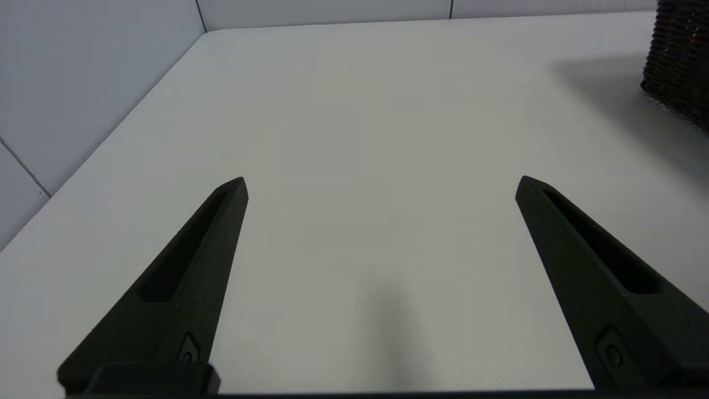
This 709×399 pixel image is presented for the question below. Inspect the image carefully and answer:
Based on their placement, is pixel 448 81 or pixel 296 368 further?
pixel 448 81

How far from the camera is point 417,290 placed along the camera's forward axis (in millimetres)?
211

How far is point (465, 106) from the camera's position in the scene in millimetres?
370

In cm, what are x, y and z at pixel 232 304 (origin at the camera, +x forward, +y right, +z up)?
(21.0, -7.5, -5.9)

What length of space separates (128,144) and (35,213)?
95mm

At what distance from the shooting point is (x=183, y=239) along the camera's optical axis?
0.090 meters

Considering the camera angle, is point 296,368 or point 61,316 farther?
point 61,316

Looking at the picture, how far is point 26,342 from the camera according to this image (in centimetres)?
19.8

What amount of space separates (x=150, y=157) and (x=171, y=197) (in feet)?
0.236

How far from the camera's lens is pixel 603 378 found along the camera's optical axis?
7.8 cm

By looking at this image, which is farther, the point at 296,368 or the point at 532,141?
the point at 532,141

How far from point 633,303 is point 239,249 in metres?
0.217

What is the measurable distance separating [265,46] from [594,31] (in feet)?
1.570

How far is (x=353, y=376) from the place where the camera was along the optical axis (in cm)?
17.6

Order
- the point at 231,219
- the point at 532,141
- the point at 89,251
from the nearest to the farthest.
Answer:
the point at 231,219
the point at 89,251
the point at 532,141

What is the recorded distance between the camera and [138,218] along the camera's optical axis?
0.267 meters

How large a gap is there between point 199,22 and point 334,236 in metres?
0.514

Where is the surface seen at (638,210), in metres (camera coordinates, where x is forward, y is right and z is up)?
(0.249, 0.196, -0.005)

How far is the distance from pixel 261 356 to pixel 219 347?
2.5cm

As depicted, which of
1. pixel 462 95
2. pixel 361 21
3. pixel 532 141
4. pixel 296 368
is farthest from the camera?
pixel 361 21

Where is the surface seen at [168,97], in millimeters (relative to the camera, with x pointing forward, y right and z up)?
(415, -224, 125)

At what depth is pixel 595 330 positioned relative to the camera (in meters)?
0.081

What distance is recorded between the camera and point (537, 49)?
472mm
